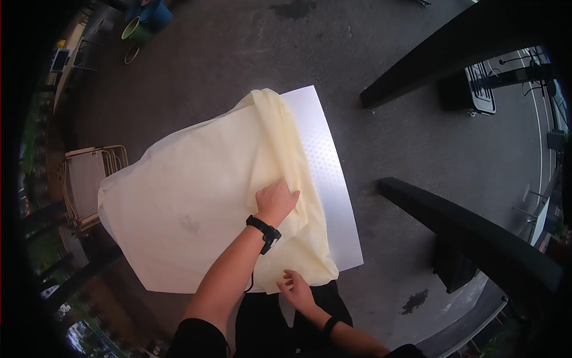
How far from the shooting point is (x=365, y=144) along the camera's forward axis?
1.041m

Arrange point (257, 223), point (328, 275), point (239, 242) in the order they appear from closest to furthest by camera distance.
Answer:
point (239, 242) → point (257, 223) → point (328, 275)

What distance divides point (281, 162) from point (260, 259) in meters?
0.307

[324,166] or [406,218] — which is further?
[406,218]

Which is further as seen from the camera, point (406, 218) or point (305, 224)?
point (406, 218)

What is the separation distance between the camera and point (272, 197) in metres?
0.423

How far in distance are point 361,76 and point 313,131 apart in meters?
0.783

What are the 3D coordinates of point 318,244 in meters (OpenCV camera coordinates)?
(0.064, 0.183, 0.522)

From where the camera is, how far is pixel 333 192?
1.728 ft

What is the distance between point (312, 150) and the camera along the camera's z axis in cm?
50.3

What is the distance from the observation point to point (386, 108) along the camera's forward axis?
0.995m

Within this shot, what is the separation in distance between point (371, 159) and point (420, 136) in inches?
17.26

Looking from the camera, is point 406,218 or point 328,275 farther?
point 406,218

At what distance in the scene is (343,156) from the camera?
1.037 m

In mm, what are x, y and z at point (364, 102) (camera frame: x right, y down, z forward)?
(405, -486, 978)

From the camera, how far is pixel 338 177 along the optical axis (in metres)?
0.518

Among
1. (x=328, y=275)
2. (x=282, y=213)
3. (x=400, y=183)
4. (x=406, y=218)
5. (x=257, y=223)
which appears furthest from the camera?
(x=406, y=218)

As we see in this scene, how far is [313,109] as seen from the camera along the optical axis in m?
0.476

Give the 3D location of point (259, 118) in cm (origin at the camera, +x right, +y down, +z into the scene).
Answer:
(-10.3, -17.4, 46.4)

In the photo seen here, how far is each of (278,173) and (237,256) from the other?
0.816 feet

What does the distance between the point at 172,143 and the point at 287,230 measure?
0.472m

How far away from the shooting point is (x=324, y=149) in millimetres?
502

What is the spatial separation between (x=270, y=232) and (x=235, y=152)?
25.0cm
